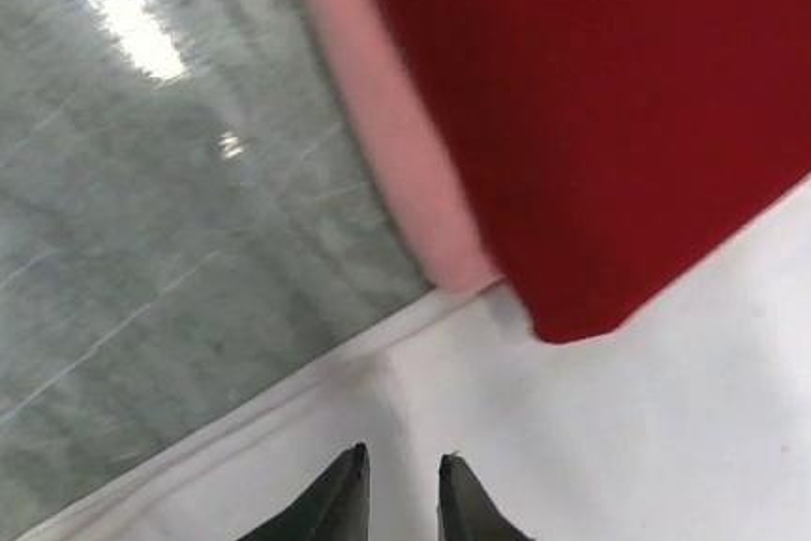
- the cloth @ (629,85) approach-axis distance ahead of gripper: 6.3 centimeters
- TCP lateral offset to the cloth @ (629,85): 4.6 centimeters to the right
